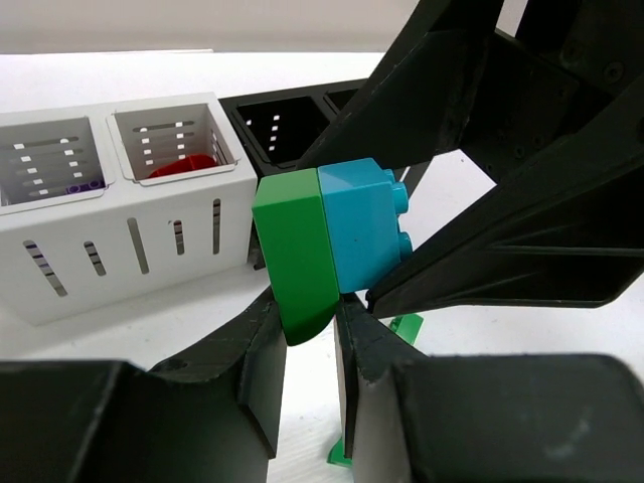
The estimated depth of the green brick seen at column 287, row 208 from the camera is 11 centimeters.
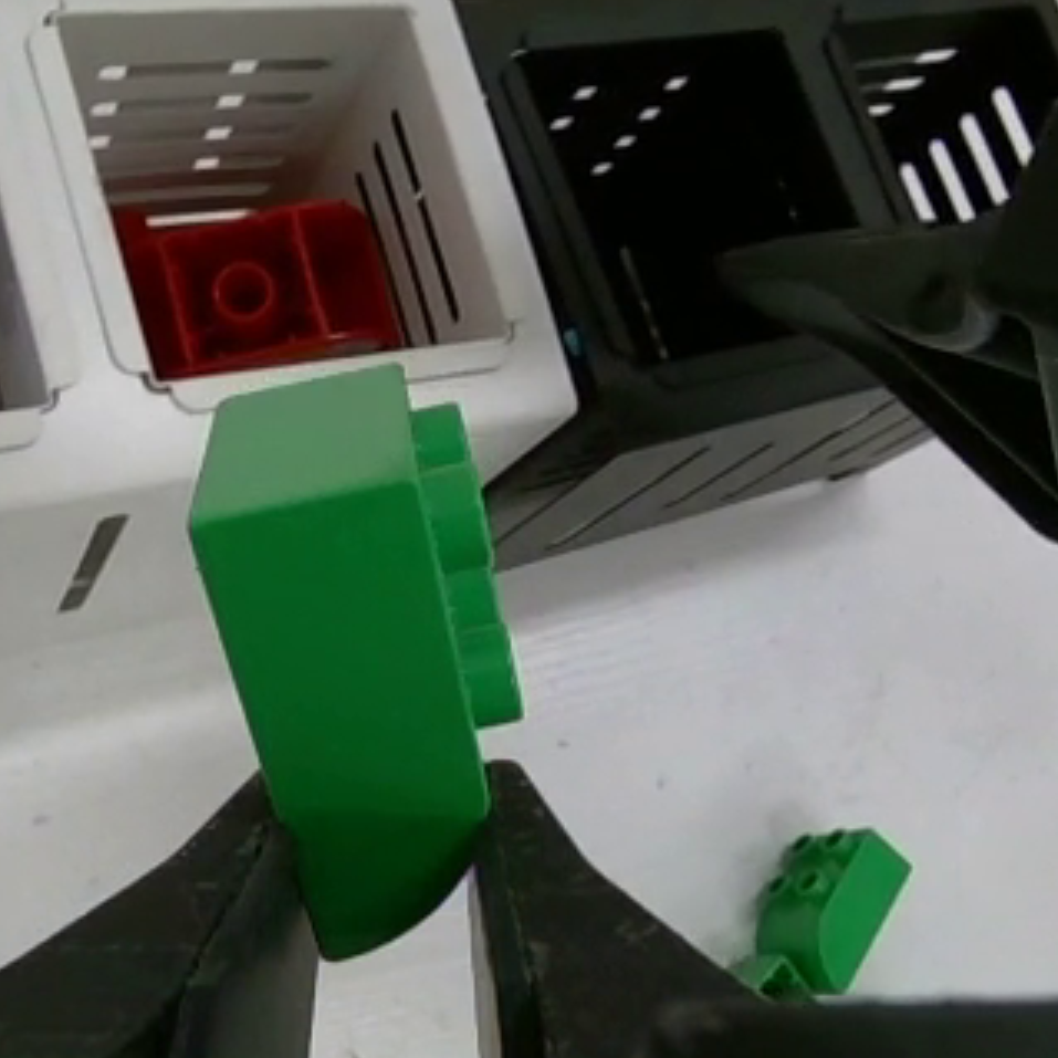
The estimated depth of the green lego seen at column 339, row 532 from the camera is 11 centimeters.
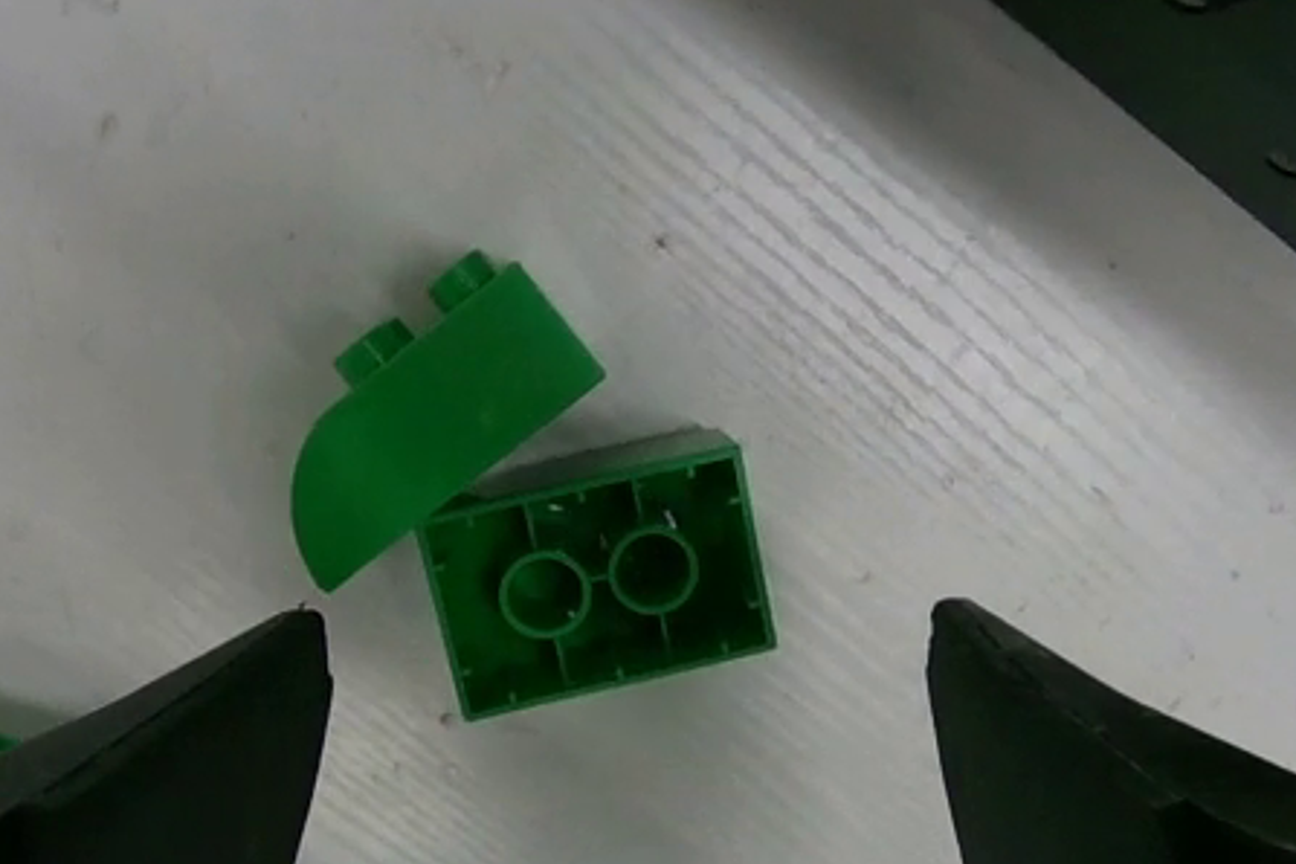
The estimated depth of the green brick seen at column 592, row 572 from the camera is 17 centimeters.
